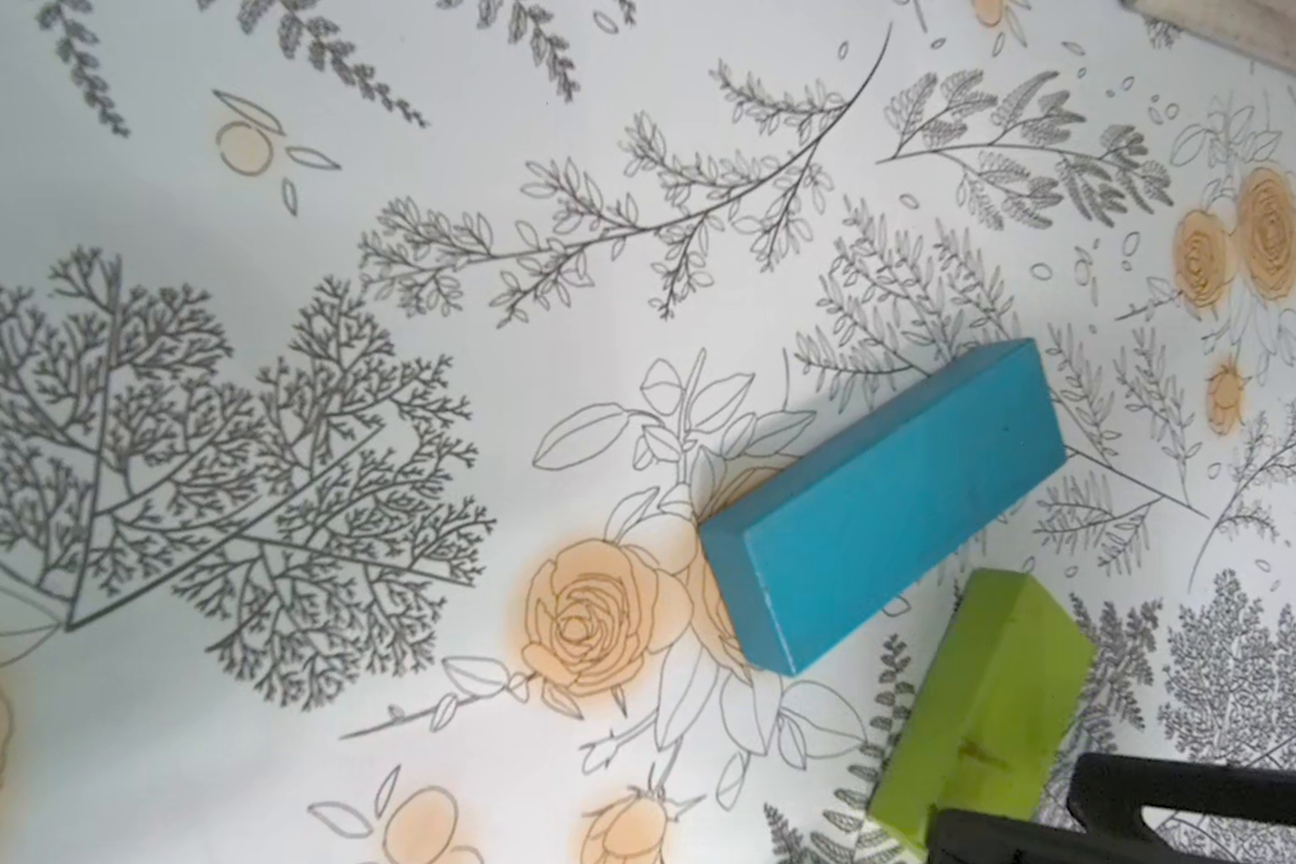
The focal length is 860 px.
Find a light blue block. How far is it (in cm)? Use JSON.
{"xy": [833, 537], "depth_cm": 16.2}
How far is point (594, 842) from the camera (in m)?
0.153
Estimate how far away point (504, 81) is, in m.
0.146
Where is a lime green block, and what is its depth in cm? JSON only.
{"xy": [1002, 687], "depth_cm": 18.4}
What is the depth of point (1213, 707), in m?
0.250
